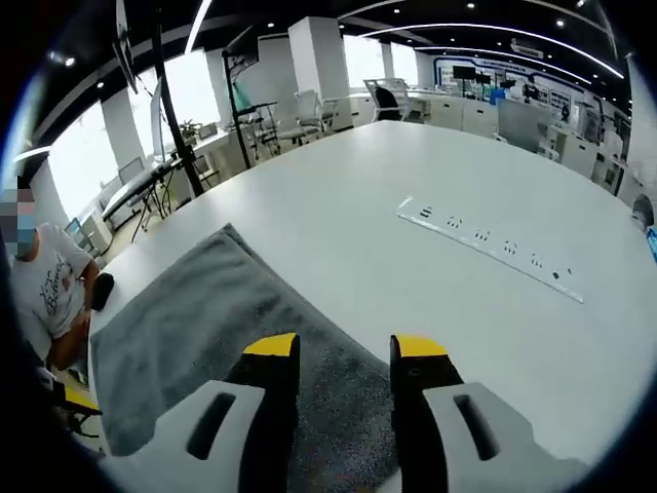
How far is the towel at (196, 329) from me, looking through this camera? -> The depth of the towel at (196, 329) is 17.9 centimetres.
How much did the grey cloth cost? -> Can't tell from the photo.
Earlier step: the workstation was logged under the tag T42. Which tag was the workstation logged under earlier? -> T42
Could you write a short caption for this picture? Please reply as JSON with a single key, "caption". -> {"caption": "A two-fingered gripper reaches over a white table in a bright office"}
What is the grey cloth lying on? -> The grey cloth is lying on the white table.
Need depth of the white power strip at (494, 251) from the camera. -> The camera sees the white power strip at (494, 251) at a depth of 20.9 centimetres.
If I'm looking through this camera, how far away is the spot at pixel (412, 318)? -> By my estimate, the spot at pixel (412, 318) is 17.1 centimetres from the camera.
